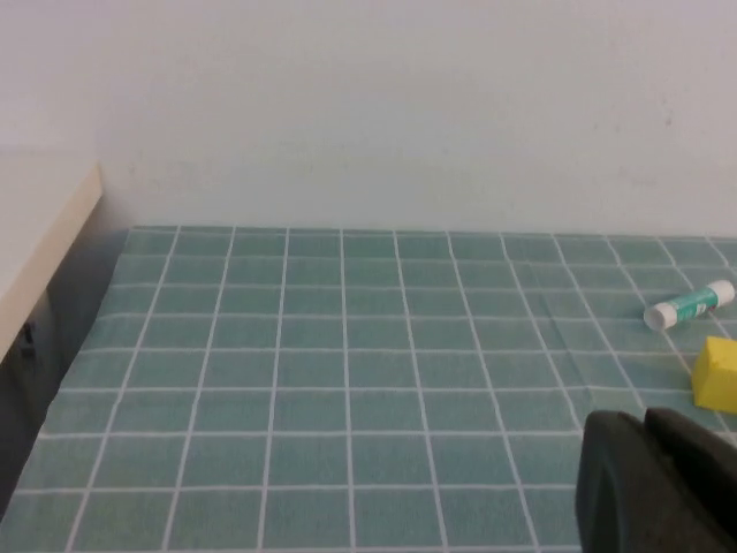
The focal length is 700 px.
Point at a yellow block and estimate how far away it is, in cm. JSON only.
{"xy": [715, 371], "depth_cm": 43.4}
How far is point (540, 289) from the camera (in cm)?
55.6
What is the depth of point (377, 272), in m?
0.564
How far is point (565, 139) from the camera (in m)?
0.589
